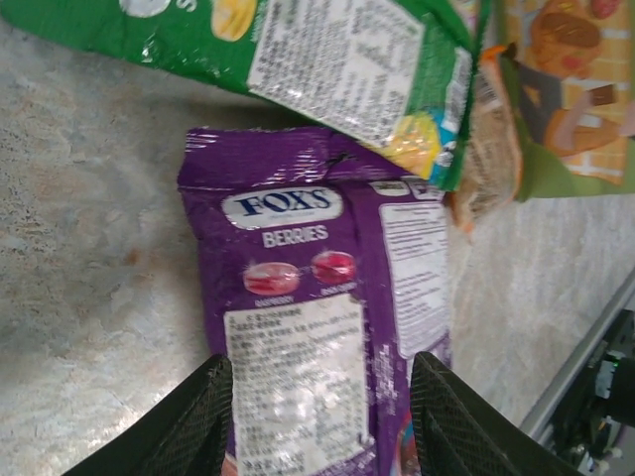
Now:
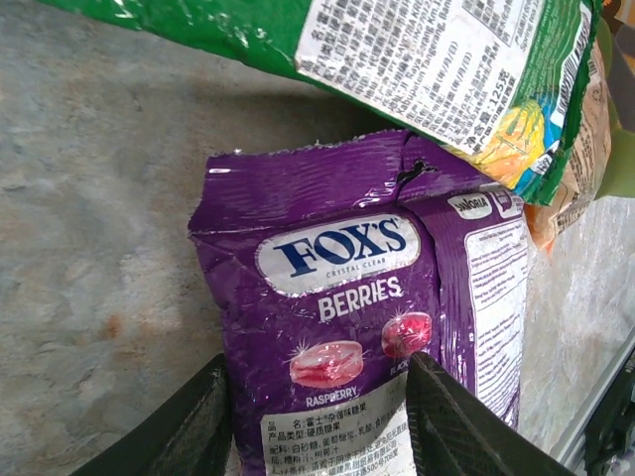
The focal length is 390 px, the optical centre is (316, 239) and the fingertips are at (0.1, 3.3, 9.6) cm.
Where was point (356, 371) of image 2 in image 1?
[293, 286]
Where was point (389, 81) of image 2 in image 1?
[310, 97]
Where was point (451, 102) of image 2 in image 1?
[356, 111]
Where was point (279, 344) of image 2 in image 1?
[236, 260]
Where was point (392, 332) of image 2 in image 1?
[320, 263]
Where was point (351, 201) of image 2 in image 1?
[290, 176]
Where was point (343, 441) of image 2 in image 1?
[283, 335]
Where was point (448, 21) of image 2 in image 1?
[347, 60]
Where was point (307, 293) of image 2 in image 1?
[254, 227]
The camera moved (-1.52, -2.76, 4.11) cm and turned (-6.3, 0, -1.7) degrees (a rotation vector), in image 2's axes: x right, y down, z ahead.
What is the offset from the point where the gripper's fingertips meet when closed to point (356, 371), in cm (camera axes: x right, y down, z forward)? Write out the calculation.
In image 1: (293, 286)
Lens distortion: small
Without the rotation = (293, 286) rotated by (6.3, 0, 1.7) degrees = (292, 242)
Parallax in y = 242 - 371 = -129 px
Pixels from centre = 242 - 239 = 3 px
Depth = (focal length × move down - pixels from centre × move ahead) / parallax = (390 × (-2.76) - 3 × 4.11) / (-129) = (-1076.4 - 12.33) / (-129) = -1088.73 / (-129) = 8.4 cm
Right of the camera = (x - centre x) × depth / focal length = (356 - 316) × 8.4 / 390 = 0.9 cm
Down from the camera = (y - centre y) × depth / focal length = (371 - 239) × 8.4 / 390 = 2.8 cm
Offset = (right, down, depth) - fingertips = (0.9, 2.8, 8.4) - (0.1, 3.3, 9.6) = (0.8, -0.5, -1.2) cm
Between the fingers? yes
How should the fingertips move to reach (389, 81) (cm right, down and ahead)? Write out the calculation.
In image 1: (310, 97)
Lens distortion: small
Without the rotation = (310, 97) rotated by (6.3, 0, 1.7) degrees = (315, 46)
Parallax in x = 315 - 389 = -74 px
Pixels from centre = 315 - 316 = -1 px
Depth = (focal length × move right - pixels from centre × move ahead) / parallax = (390 × (-1.52) - (-1) × 4.11) / (-74) = (-592.8 - (-4.11)) / (-74) = -588.69 / (-74) = 8.0 cm
Right of the camera = (x - centre x) × depth / focal length = (389 - 316) × 8.0 / 390 = 1.5 cm
Down from the camera = (y - centre y) × depth / focal length = (81 - 239) × 8.0 / 390 = -3.2 cm
Offset = (right, down, depth) - fingertips = (1.5, -3.2, 8.0) - (0.1, 3.3, 9.6) = (1.4, -6.5, -1.6) cm
Between the fingers? no
